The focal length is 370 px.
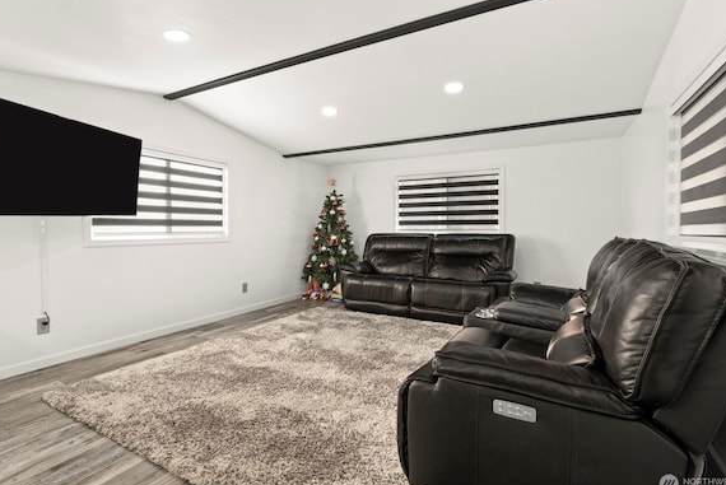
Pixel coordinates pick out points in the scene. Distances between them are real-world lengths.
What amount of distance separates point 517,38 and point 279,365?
311 centimetres

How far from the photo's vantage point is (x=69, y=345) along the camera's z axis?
3228 mm

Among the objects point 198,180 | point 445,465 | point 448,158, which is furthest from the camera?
point 448,158

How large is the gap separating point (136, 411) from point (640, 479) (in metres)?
2.51

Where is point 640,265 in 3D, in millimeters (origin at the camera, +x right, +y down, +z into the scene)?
(1065, 87, 1498)

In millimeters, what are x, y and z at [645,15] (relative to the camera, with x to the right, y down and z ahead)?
(1806, -1459, 2461)

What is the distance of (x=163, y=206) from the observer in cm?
411

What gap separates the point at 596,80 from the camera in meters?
3.33

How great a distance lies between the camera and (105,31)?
245 cm

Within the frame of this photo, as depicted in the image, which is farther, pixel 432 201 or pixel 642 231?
pixel 432 201

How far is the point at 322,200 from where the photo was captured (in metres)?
6.59

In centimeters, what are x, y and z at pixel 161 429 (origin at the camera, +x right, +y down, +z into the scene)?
(-114, 105, 208)

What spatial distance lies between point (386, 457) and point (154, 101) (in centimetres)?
397

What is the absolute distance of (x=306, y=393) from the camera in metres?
2.53

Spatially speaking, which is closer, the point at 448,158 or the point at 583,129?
the point at 583,129

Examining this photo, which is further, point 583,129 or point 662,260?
point 583,129

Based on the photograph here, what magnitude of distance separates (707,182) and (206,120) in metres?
4.62

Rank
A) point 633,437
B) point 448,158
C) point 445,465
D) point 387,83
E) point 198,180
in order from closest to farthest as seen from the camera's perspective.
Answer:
point 633,437 < point 445,465 < point 387,83 < point 198,180 < point 448,158

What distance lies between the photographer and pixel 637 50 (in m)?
2.85

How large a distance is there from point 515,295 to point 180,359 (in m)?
2.90

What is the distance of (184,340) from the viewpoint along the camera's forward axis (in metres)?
3.78

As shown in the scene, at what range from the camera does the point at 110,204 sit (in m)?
3.13

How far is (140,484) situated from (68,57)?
299 centimetres
